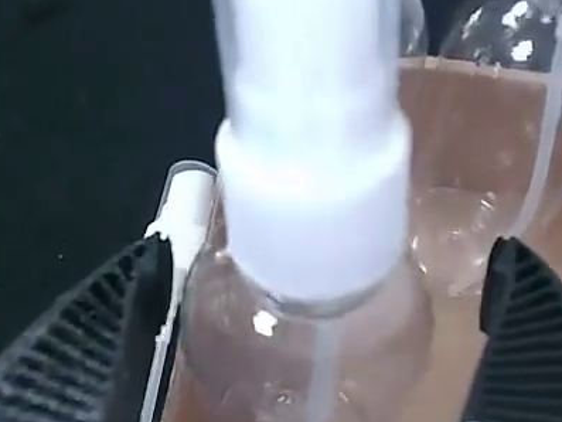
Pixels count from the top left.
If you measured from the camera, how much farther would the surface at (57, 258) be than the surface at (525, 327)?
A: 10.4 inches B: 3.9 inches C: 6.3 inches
B

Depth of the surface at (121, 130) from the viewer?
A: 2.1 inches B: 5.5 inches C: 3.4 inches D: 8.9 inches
D

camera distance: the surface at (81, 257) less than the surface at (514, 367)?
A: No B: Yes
A

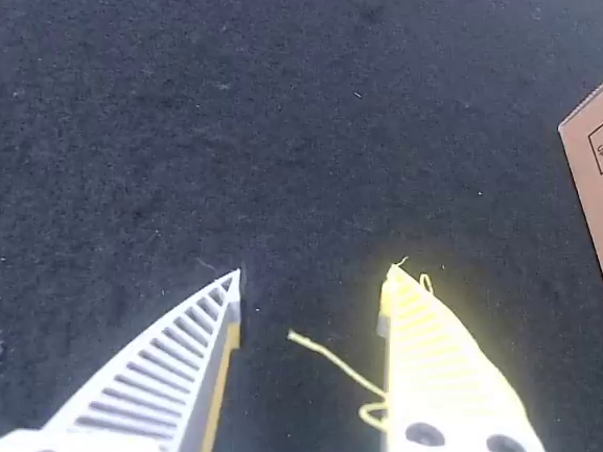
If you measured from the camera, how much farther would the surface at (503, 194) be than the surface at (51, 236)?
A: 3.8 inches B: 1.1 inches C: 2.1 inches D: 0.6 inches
C

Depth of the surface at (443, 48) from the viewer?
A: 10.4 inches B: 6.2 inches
A

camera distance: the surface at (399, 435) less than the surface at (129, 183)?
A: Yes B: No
A

